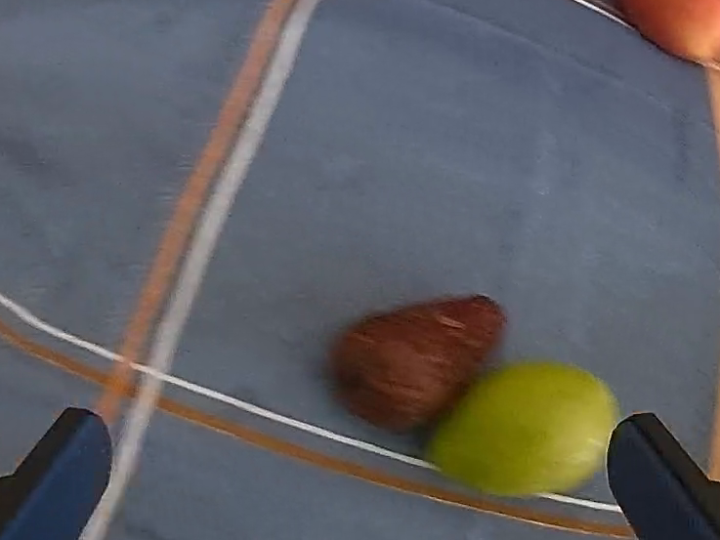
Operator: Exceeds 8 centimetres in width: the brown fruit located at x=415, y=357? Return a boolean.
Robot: false
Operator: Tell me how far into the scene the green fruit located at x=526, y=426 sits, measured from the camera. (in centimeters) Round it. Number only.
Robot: 14
